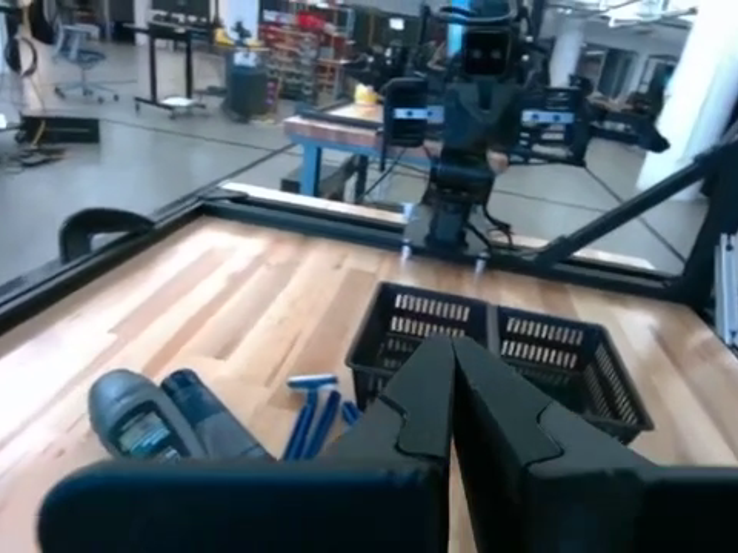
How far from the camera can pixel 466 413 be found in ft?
0.28

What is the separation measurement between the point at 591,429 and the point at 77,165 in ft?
13.50

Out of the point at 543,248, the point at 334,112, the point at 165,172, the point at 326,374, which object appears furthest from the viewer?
the point at 165,172

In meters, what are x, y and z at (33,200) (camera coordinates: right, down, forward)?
(-1.868, -0.424, 2.890)

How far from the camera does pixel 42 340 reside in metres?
0.43

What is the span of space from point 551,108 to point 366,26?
4568 mm

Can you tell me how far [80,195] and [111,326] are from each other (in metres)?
2.99

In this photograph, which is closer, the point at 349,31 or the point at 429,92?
the point at 429,92

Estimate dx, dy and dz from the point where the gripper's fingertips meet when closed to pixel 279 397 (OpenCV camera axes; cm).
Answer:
(-8.9, 7.7, 29.5)

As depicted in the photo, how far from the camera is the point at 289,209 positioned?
2.572ft

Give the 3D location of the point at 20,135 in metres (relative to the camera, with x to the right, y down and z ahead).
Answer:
(-2.493, -1.010, 3.728)

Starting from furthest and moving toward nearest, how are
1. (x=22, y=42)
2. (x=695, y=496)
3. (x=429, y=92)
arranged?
1. (x=22, y=42)
2. (x=429, y=92)
3. (x=695, y=496)

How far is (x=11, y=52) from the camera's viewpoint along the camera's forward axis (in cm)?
383.2

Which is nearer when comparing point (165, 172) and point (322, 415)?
point (322, 415)

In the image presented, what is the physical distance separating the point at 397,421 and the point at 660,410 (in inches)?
18.61

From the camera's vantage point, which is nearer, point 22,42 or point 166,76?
point 22,42

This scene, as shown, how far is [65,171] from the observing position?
3.39 metres

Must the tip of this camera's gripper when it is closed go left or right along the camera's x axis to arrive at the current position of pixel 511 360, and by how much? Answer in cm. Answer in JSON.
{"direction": "right", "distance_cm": 12.4}

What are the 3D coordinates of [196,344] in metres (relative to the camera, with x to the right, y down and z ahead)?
(-0.153, 0.061, 0.455)

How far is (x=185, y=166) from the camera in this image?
3791 mm

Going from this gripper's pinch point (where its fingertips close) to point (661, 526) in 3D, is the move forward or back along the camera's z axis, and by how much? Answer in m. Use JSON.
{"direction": "back", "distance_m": 0.074}

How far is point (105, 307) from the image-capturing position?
19.39 inches

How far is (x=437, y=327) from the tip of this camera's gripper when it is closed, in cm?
39.1

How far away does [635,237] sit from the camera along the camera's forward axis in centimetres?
310.7

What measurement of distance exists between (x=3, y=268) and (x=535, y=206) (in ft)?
11.11

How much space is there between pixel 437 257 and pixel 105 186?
3.08 meters

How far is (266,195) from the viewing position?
2.753 ft
